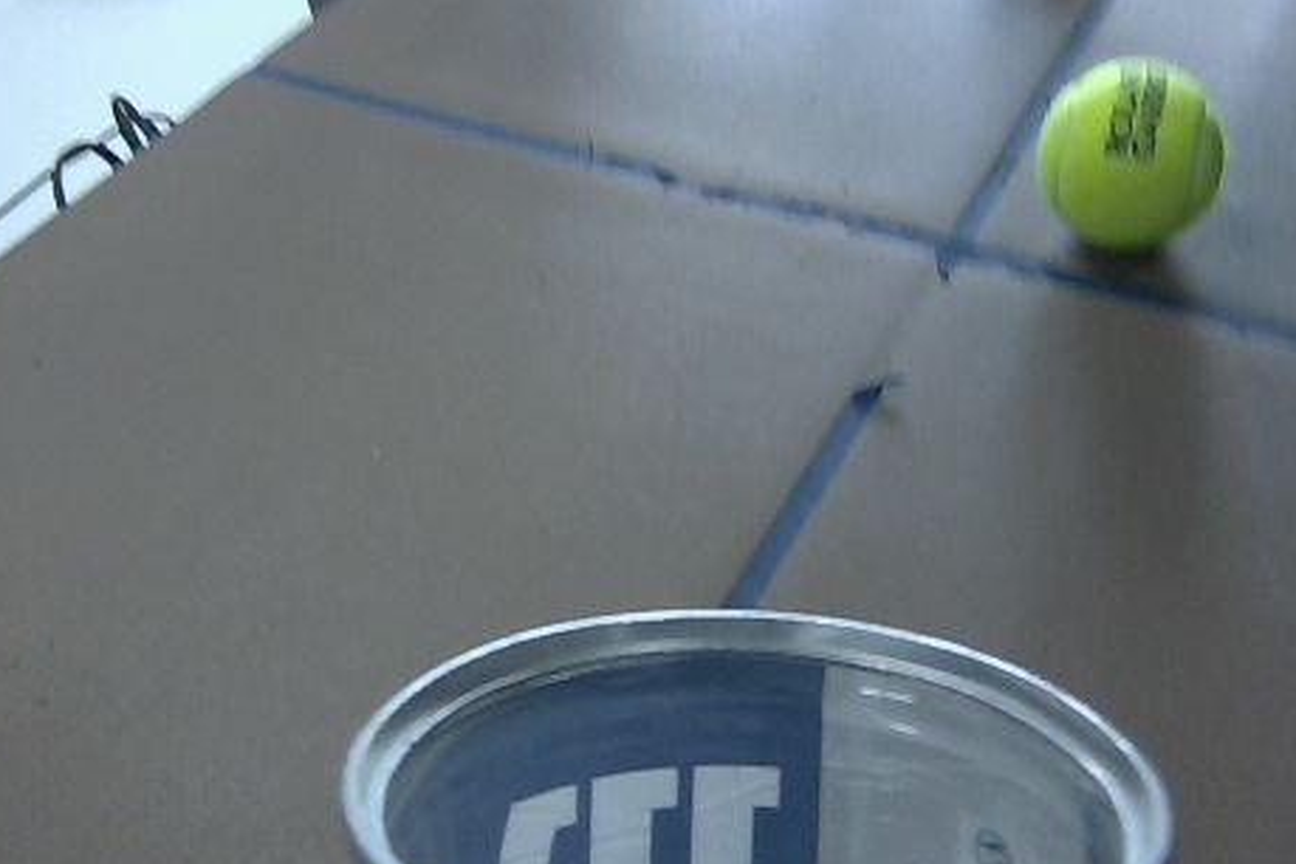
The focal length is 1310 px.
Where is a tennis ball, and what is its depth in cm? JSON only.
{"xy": [1133, 134], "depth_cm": 48.7}
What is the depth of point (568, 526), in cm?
45.1
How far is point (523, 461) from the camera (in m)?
0.477
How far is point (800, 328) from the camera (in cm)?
51.1
